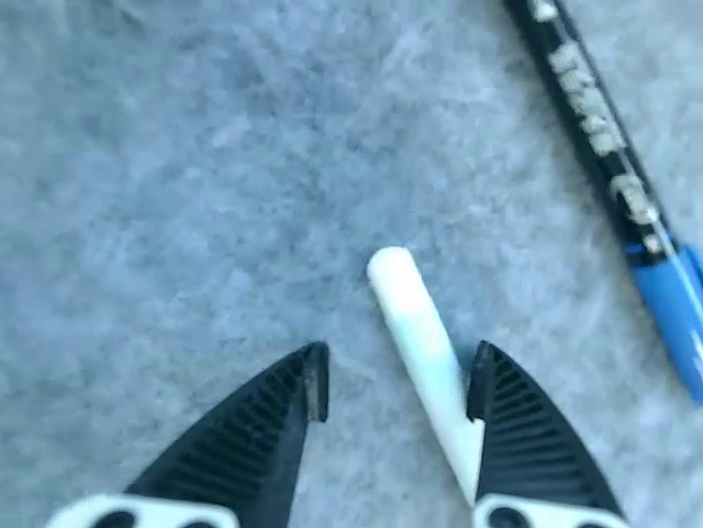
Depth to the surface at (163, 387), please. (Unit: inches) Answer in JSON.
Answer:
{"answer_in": 4.8}
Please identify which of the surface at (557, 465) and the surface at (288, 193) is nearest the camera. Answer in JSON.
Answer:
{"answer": "surface at (557, 465)"}
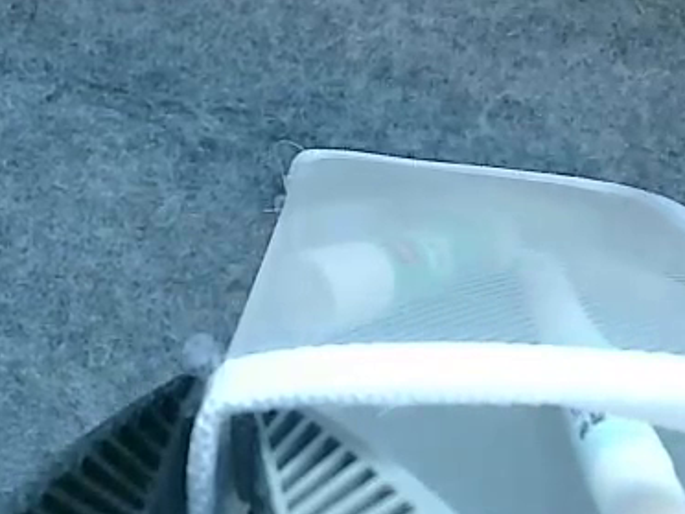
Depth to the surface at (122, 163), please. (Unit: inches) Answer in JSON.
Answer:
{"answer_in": 11.1}
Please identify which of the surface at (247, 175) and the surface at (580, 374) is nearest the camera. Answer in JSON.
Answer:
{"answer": "surface at (580, 374)"}
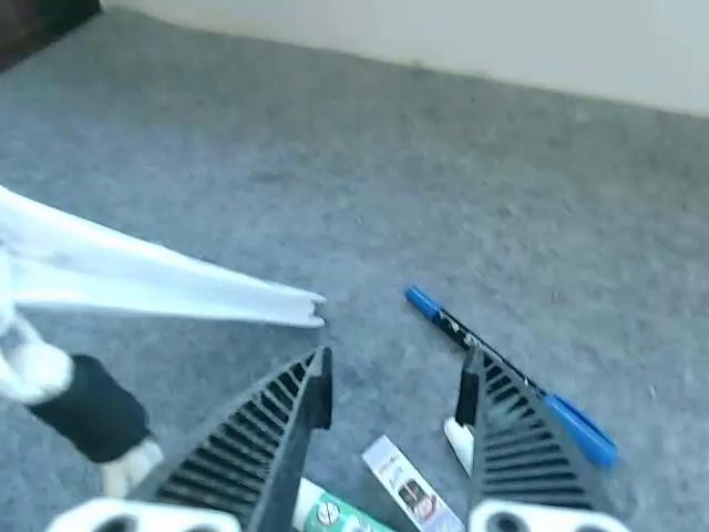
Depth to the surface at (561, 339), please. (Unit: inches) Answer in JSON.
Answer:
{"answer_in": 11.0}
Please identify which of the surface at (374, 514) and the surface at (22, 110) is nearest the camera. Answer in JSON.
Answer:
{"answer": "surface at (374, 514)"}
